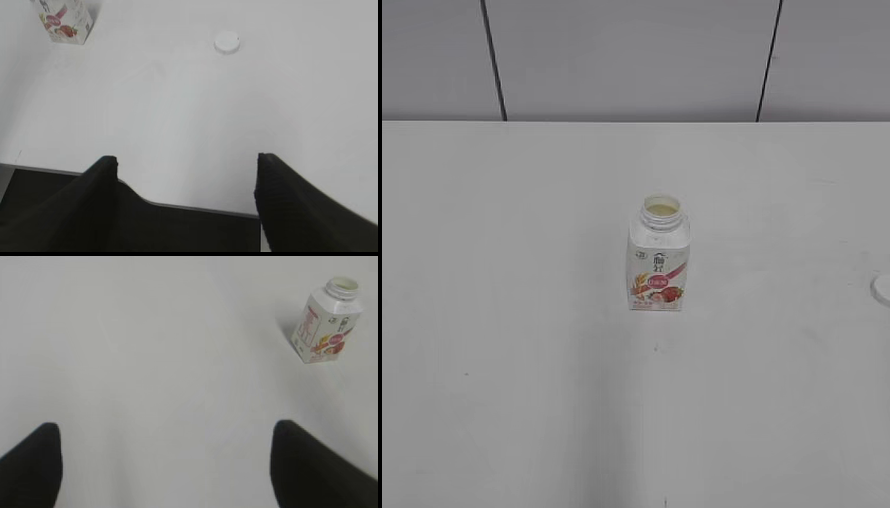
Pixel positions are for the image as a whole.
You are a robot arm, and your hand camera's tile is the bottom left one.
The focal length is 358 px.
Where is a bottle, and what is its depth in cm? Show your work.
Pixel: (328, 321)
Edges: (308, 363), (347, 278)
Size in pixels = √((347 - 308)² + (363 - 278)²) = 94 px
Physical size ≈ 12.4 cm
Distance = focal length · physical size / size in pixels = 358 · 12.4 / 94 = 47.2 cm
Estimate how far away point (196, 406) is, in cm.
45.6
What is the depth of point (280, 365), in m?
0.51
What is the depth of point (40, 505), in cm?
10.1
